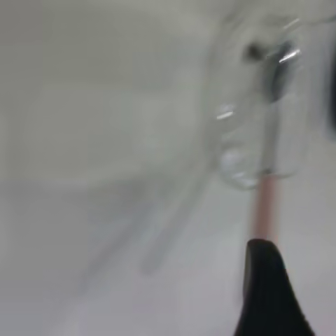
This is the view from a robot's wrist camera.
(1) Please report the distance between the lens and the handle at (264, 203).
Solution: 278 millimetres
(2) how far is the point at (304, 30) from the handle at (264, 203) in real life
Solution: 118 millimetres
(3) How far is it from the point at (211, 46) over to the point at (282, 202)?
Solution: 141 millimetres
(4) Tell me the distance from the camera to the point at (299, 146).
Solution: 309 millimetres
